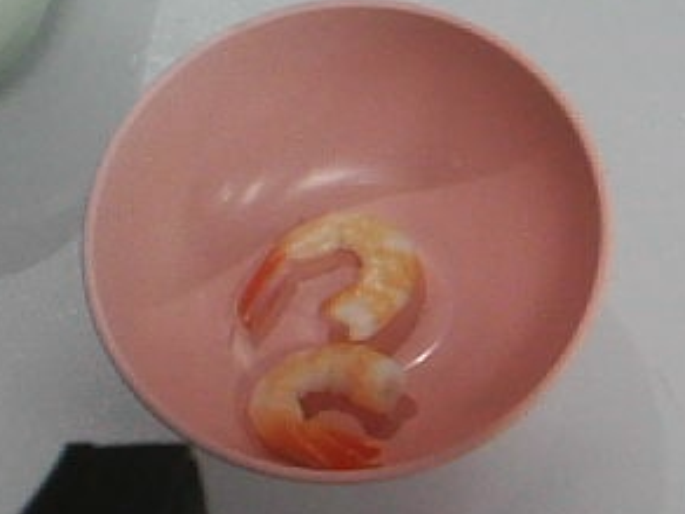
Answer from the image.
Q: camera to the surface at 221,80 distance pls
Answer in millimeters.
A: 327 millimeters
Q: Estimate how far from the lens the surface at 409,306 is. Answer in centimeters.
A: 33.8 centimeters
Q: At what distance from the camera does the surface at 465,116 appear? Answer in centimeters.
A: 33.6 centimeters
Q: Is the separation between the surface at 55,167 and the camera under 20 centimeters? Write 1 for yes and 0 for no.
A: 0
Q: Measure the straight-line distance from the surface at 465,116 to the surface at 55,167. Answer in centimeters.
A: 13.6 centimeters
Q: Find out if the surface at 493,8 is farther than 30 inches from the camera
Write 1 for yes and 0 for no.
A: 0
